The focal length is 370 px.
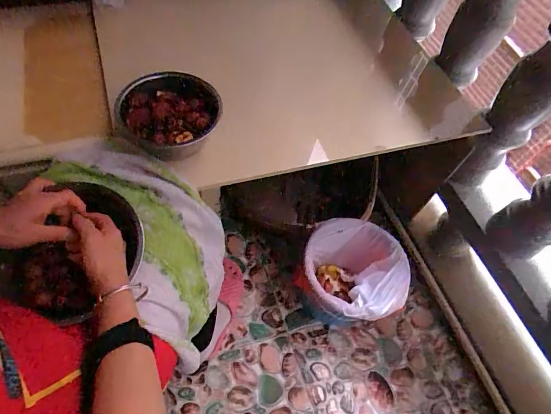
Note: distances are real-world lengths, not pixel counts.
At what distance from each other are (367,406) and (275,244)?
1.405 ft

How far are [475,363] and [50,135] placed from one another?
109.2 cm

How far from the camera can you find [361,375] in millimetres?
862

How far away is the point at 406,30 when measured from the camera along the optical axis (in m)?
1.05

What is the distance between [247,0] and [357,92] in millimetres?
506

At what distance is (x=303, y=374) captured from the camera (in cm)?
83.7

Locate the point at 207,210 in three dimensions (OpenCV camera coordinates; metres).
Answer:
(-0.112, 0.006, 0.597)

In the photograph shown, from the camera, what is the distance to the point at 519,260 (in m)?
0.83

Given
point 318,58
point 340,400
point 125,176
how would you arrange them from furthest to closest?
1. point 318,58
2. point 340,400
3. point 125,176

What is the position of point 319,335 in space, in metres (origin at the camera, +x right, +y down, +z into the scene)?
(0.104, 0.309, 0.890)

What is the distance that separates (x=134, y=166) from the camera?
556 mm

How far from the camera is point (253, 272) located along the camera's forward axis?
95.0 centimetres

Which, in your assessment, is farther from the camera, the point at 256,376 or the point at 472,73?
the point at 472,73

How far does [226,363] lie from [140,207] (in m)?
0.47

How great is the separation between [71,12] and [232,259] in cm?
64.9

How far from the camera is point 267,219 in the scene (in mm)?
995

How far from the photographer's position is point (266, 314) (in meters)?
0.91

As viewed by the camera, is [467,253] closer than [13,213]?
No

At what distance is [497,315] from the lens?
95.8 centimetres

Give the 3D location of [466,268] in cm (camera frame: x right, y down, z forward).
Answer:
(49.4, 16.1, 100.0)

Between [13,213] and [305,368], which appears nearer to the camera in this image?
[13,213]

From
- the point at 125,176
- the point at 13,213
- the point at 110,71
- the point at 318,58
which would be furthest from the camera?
the point at 318,58

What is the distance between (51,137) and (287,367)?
2.290ft
